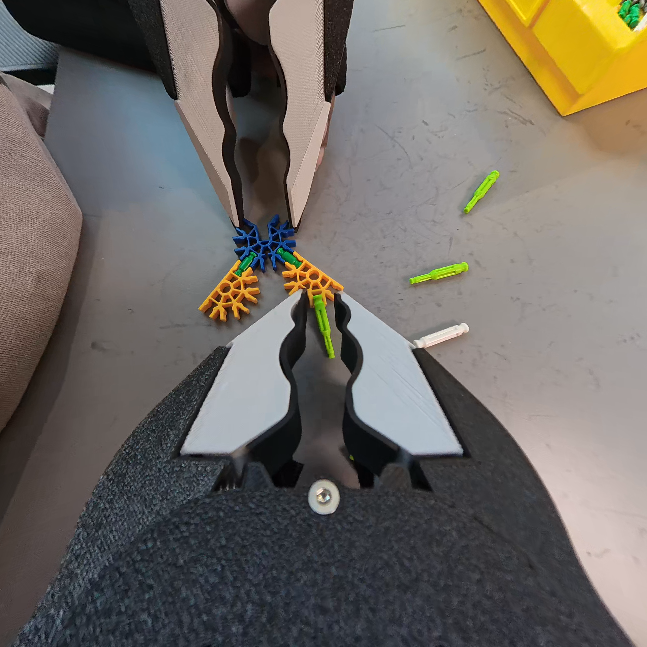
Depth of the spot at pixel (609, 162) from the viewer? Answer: The spot at pixel (609, 162) appears at a camera distance of 19.6 cm.
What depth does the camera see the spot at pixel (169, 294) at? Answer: The spot at pixel (169, 294) lies at roughly 16.3 cm from the camera.
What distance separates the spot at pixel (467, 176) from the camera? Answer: The distance from the camera to the spot at pixel (467, 176) is 18.9 cm.
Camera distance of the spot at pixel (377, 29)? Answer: The estimated depth of the spot at pixel (377, 29) from the camera is 21.5 cm.
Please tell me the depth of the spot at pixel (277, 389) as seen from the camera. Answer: The spot at pixel (277, 389) lies at roughly 8.0 cm from the camera.
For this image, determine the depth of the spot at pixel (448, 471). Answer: From where the picture was taken, the spot at pixel (448, 471) is about 6.0 cm away.
